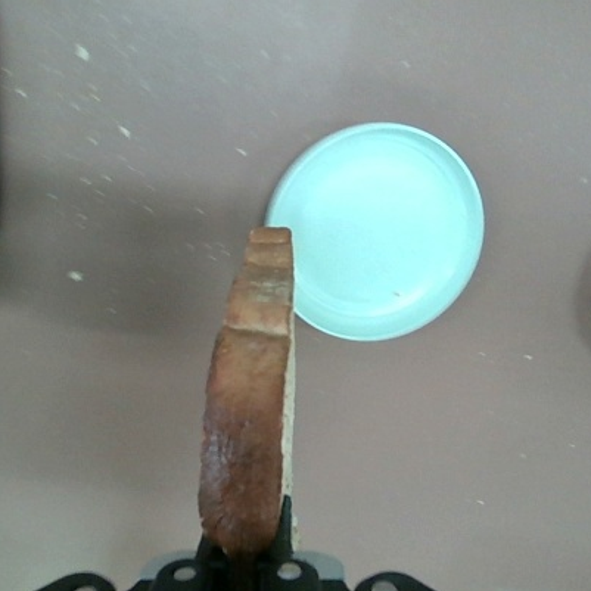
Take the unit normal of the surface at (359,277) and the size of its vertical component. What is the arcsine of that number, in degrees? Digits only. 88
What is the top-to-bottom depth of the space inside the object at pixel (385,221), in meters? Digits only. 0.012
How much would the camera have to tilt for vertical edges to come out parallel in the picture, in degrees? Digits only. 68
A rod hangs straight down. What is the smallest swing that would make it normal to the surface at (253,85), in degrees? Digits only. 0
